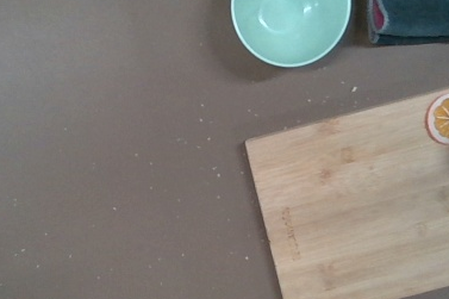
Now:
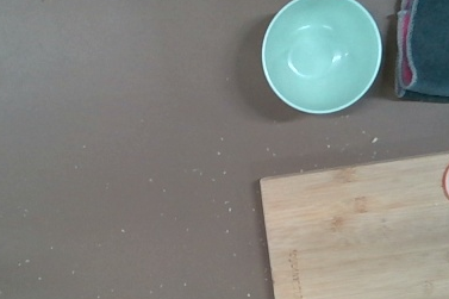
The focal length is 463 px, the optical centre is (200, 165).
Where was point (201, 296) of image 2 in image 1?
[200, 264]
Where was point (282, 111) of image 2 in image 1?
[259, 70]
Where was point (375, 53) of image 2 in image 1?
[345, 0]
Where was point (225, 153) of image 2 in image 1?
[207, 118]
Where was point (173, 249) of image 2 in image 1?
[167, 221]
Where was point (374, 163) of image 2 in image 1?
[356, 112]
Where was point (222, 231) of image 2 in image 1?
[213, 198]
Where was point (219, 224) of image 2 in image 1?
[210, 191]
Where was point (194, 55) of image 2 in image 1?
[165, 23]
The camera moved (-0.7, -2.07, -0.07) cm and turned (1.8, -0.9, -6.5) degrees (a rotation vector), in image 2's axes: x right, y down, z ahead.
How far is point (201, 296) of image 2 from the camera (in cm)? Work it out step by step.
In image 1: (200, 264)
Lens distortion: small
Without the rotation = (200, 264) rotated by (-1.8, 0.9, 6.5) degrees = (195, 279)
Disparity in y = 279 - 296 = -17 px
Pixels from centre = 279 - 165 = 114 px
Depth = (focal length · move down - pixels from centre · move ahead) / disparity = (463 · (-2.07) - 114 · (-0.07)) / (-17) = (-958.41 - (-7.98)) / (-17) = -950.43 / (-17) = 55.9 cm
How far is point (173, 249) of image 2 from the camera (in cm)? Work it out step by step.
In image 1: (167, 221)
Lens distortion: small
Without the rotation = (167, 221) rotated by (-1.8, 0.9, 6.5) degrees = (167, 232)
Disparity in y = 232 - 249 = -17 px
Pixels from centre = 232 - 165 = 67 px
Depth = (focal length · move down - pixels from centre · move ahead) / disparity = (463 · (-2.07) - 67 · (-0.07)) / (-17) = (-958.41 - (-4.69)) / (-17) = -953.72 / (-17) = 56.1 cm
